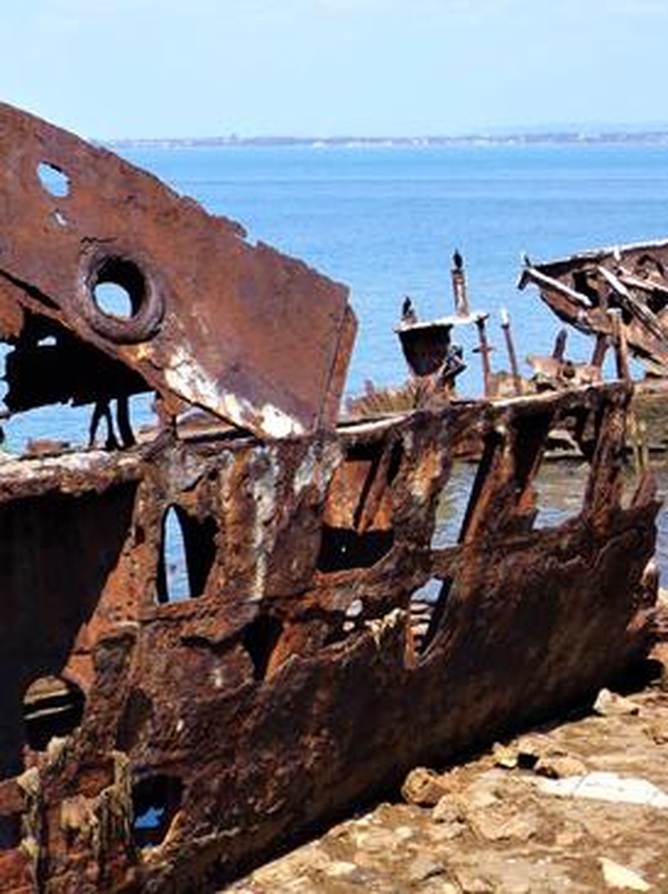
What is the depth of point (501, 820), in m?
7.350
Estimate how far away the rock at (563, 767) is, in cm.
798.0
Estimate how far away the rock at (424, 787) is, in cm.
771.9
